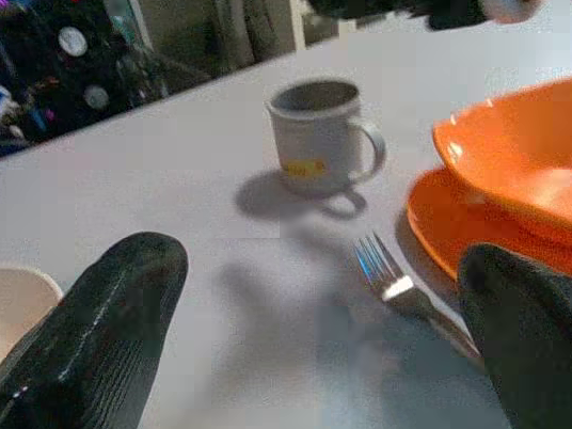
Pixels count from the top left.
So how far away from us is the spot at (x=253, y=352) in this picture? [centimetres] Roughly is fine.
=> 25 centimeters
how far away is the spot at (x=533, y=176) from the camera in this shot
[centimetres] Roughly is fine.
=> 33 centimeters
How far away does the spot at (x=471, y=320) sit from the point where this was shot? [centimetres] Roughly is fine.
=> 9 centimeters
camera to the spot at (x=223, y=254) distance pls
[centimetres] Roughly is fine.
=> 33 centimeters
